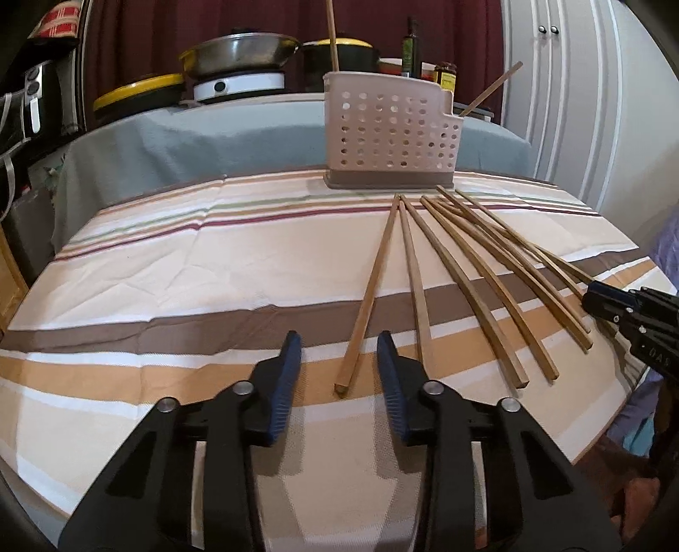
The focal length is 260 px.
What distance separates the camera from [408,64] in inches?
20.83

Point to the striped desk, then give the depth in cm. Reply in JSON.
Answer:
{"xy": [212, 272], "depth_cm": 17.8}

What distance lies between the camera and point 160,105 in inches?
17.57

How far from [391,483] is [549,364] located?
4.33 inches

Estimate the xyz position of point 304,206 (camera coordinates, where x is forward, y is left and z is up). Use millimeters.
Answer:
(271, 37, 73)

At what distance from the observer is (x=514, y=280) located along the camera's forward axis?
175 millimetres

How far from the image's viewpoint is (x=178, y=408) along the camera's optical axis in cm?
6.5

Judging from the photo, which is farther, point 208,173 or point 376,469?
point 208,173

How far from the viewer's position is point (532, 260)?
0.655ft

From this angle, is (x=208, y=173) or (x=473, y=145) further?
(x=473, y=145)

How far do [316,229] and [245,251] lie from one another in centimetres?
6.7

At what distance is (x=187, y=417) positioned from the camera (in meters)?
0.067

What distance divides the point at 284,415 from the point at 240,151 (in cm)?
51.2

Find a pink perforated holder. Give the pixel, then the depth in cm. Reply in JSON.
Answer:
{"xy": [388, 136], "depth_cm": 28.0}

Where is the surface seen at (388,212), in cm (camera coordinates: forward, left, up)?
(26.2, -5.1, 6.4)

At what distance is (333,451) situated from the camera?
88 millimetres

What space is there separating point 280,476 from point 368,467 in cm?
3.5

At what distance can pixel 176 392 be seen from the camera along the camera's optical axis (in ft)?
0.334

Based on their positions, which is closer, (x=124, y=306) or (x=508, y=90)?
(x=124, y=306)
